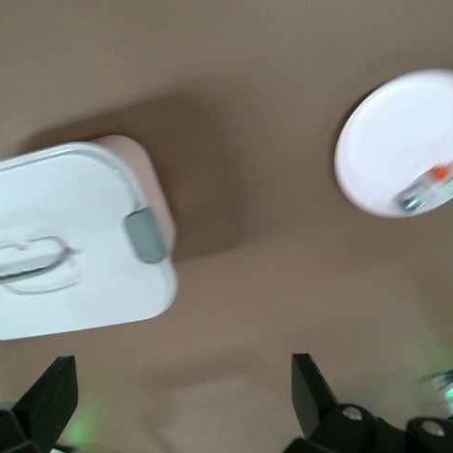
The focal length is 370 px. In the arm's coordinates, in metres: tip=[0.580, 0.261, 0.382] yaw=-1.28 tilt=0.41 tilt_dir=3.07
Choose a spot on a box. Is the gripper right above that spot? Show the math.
Box: at (38, 251)
Where the gripper would land: (240, 138)
Gap right in the image ≈ -0.230 m
Gap up in the image ≈ -0.101 m
Image right, in the arm's axes = (cos(yaw), sin(yaw)) = (cos(-1.28), sin(-1.28)) = (0.287, -0.958)
Image up, in the arm's axes = (-sin(yaw), cos(yaw)) = (0.958, 0.287)
Move = gap right × image right + gap up × image up = -0.230 × (0.287, -0.958) + (-0.101) × (0.958, 0.287) = (-0.163, 0.191) m
Goal = tip + move = (0.580, 0.261) + (-0.163, 0.191) = (0.417, 0.452) m
Length of the move = √((-0.163)² + 0.191²) = 0.251 m
Lined up (within 0.02 m)? 0.251 ≥ 0.02, so no
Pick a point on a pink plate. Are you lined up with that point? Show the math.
Pink plate: at (414, 141)
Where the gripper would land: (240, 138)
Gap right in the image ≈ 0.227 m
Gap up in the image ≈ 0.004 m
Image right, in the arm's axes = (cos(yaw), sin(yaw)) = (cos(-1.28), sin(-1.28)) = (0.287, -0.958)
Image up, in the arm's axes = (-sin(yaw), cos(yaw)) = (0.958, 0.287)
Move = gap right × image right + gap up × image up = 0.227 × (0.287, -0.958) + 0.004 × (0.958, 0.287) = (0.069, -0.216) m
Goal = tip + move = (0.580, 0.261) + (0.069, -0.216) = (0.649, 0.045) m
Length of the move = √(0.069² + (-0.216)²) = 0.227 m
Lined up (within 0.02 m)? 0.227 ≥ 0.02, so no
